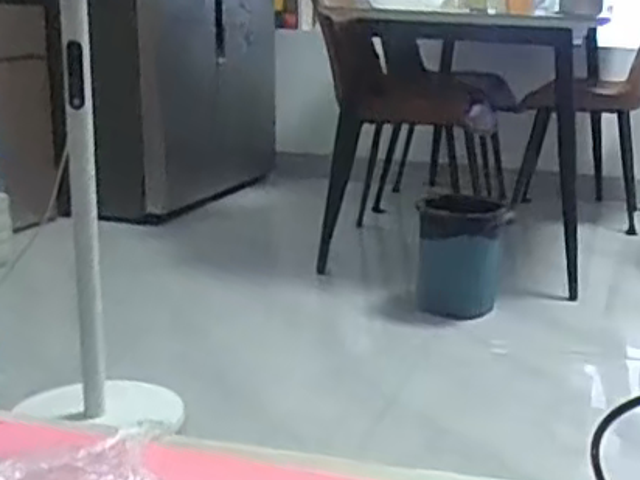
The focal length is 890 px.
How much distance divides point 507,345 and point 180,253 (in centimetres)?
103.9

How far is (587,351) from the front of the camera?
6.432ft

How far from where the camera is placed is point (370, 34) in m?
2.321

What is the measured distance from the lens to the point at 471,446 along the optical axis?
159.0 cm

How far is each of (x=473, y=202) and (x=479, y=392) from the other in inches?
21.44

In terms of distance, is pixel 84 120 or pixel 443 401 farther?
pixel 443 401

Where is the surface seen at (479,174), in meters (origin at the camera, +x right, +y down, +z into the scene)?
(0.503, -0.205, 2.764)

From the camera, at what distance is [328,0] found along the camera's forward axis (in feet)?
7.794

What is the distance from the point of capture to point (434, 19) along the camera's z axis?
210.8 cm

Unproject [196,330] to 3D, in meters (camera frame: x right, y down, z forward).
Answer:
(-0.255, 0.192, 1.971)

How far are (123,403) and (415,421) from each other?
516 millimetres

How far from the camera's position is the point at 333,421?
1.649 metres

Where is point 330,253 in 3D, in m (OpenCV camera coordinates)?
(0.037, 0.041, 2.678)

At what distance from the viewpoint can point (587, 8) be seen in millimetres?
2740

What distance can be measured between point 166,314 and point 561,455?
2.999ft

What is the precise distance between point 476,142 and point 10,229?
1.299 m

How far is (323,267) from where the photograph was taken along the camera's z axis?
265.1 cm

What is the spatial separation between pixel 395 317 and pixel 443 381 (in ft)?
1.597

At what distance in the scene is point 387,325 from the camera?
211.0 cm
